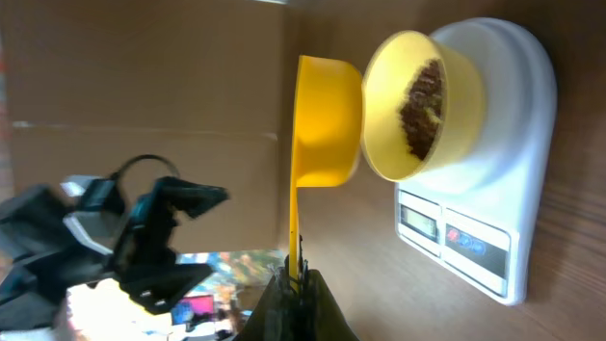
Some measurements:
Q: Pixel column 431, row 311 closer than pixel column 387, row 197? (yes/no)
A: yes
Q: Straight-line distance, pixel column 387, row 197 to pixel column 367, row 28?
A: Best guess: 26.0 cm.
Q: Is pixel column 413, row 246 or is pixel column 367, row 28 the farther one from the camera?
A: Pixel column 367, row 28 is deeper.
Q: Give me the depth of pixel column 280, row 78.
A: Somewhere near 102.8 cm.
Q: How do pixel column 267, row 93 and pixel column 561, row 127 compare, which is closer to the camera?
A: Pixel column 561, row 127, I think.
